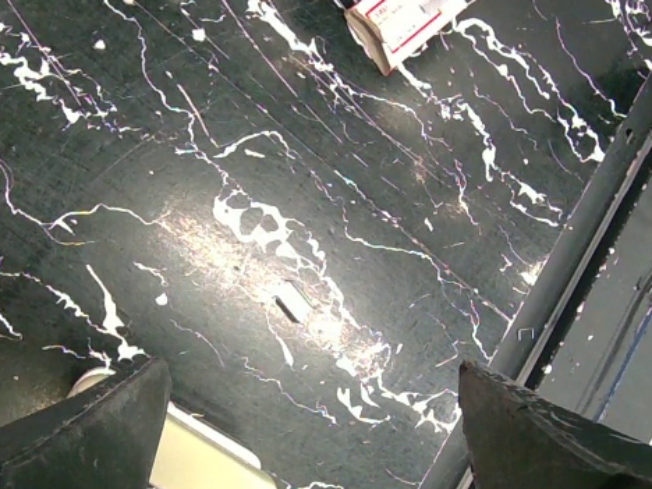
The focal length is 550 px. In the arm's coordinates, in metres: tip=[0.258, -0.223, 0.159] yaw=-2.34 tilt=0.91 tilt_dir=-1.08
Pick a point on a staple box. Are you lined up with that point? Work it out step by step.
Staple box: at (404, 13)
Going straight down, the gripper lands at: (210, 336)
Offset right in the image ≈ 0.103 m
Offset up in the image ≈ 0.182 m
Image right, in the arm's axes = (cos(yaw), sin(yaw)) = (cos(-2.34), sin(-2.34)) = (-0.696, -0.718)
Image up, in the arm's axes = (-sin(yaw), cos(yaw)) = (0.718, -0.696)
Move = offset right × image right + offset up × image up = 0.103 × (-0.696, -0.718) + 0.182 × (0.718, -0.696) = (0.059, -0.201) m
Target = tip + move = (0.258, -0.223) + (0.059, -0.201) = (0.317, -0.424) m
Distance to move = √(0.059² + (-0.201)²) = 0.209 m
Lined up (within 0.02 m)? 0.209 ≥ 0.02, so no
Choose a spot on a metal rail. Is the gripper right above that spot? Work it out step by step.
Metal rail: at (550, 298)
Going straight down, the gripper lands at: (210, 336)
Offset right in the image ≈ 0.239 m
Offset up in the image ≈ 0.022 m
Image right, in the arm's axes = (cos(yaw), sin(yaw)) = (cos(-2.34), sin(-2.34)) = (-0.696, -0.718)
Image up, in the arm's axes = (-sin(yaw), cos(yaw)) = (0.718, -0.696)
Move = offset right × image right + offset up × image up = 0.239 × (-0.696, -0.718) + 0.022 × (0.718, -0.696) = (-0.151, -0.187) m
Target = tip + move = (0.258, -0.223) + (-0.151, -0.187) = (0.107, -0.410) m
Distance to move = √((-0.151)² + (-0.187)²) = 0.240 m
Lined up (within 0.02 m)? 0.240 ≥ 0.02, so no
